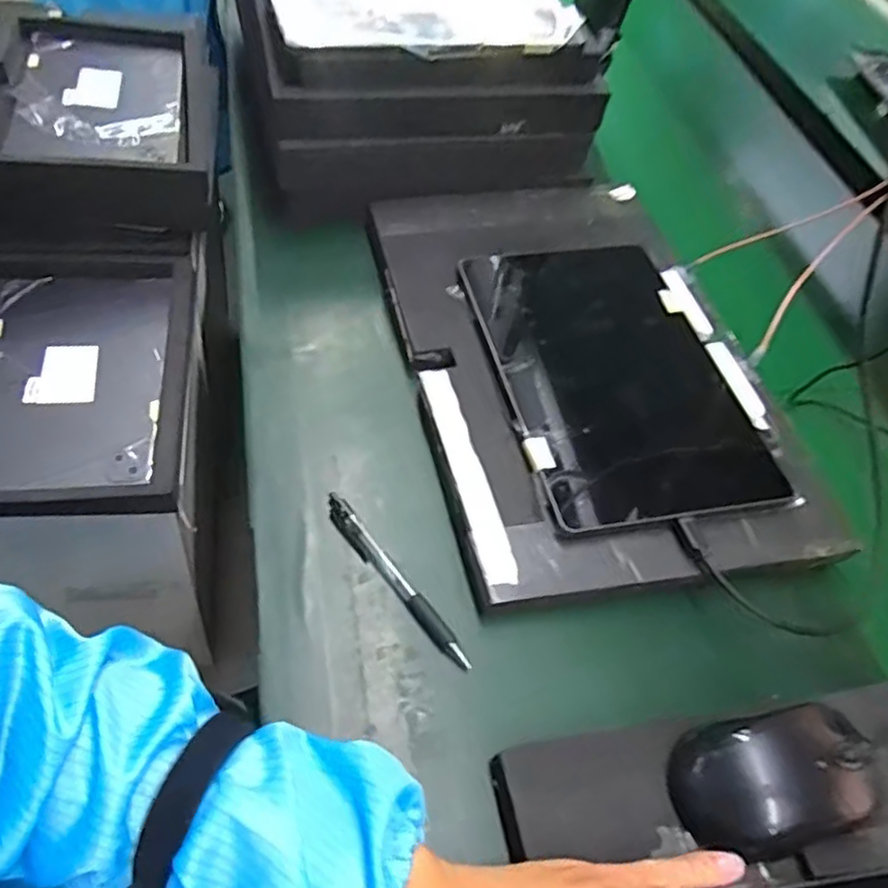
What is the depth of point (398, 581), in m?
0.433
